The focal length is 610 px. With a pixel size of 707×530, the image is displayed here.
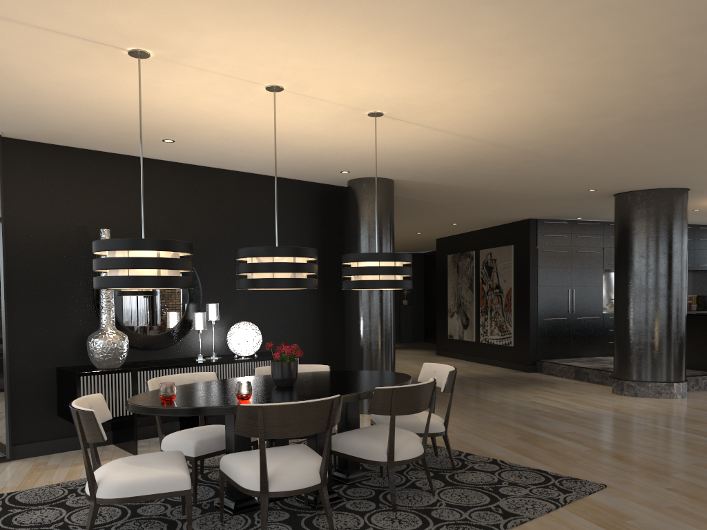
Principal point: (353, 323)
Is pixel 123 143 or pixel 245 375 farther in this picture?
pixel 245 375

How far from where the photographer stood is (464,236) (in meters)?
13.0

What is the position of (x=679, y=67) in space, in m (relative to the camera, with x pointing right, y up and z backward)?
(1.99, 1.56, -3.72)

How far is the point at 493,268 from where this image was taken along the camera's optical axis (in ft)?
38.9

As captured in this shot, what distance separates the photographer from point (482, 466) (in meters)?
4.80

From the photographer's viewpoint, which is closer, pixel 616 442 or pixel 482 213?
pixel 616 442

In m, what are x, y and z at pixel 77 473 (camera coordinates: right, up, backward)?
(-2.16, -1.18, -4.77)

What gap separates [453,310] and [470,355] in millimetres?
1177

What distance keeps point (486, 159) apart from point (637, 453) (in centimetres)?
312

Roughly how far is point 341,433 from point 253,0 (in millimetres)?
2628

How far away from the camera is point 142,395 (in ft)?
12.3

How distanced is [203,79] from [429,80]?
1426mm

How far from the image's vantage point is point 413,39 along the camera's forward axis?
327 centimetres

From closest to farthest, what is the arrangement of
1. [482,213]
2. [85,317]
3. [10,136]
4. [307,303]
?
[10,136] → [85,317] → [307,303] → [482,213]

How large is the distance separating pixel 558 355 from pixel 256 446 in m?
7.97

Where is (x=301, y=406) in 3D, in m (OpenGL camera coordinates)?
(-0.28, -0.44, -3.23)

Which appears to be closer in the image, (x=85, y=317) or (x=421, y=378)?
(x=421, y=378)

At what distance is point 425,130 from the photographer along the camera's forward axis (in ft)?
16.5

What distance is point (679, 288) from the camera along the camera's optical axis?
793 centimetres

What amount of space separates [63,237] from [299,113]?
8.14 feet

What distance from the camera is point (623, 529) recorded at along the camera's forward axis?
11.5 feet

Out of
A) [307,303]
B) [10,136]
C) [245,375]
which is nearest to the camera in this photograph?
[10,136]

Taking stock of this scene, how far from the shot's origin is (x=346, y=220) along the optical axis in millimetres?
7549
